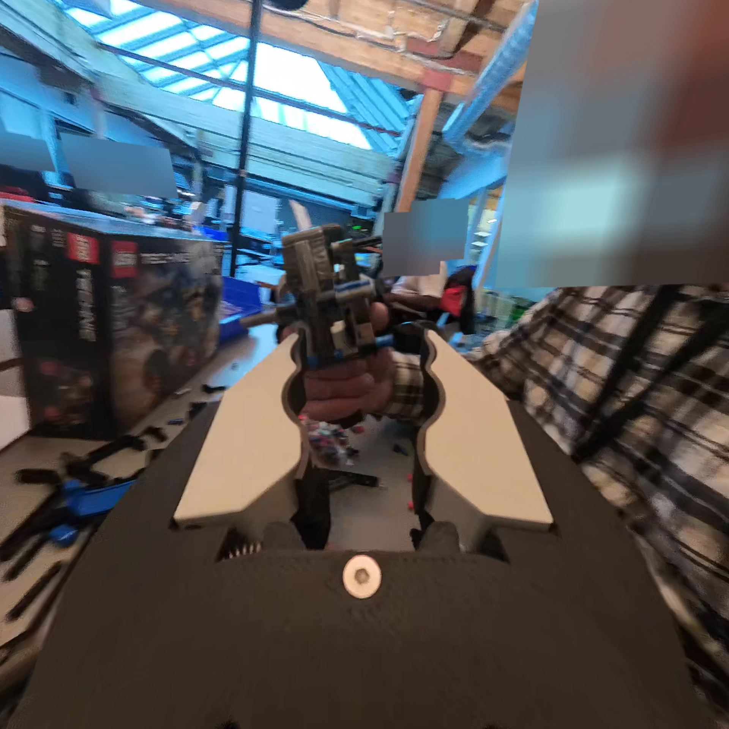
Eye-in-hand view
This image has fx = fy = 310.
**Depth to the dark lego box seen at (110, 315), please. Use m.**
I'd say 0.25 m.

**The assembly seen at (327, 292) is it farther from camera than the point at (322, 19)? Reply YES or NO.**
NO

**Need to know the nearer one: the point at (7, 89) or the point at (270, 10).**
Going with the point at (270, 10).

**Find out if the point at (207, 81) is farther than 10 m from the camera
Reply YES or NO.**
NO

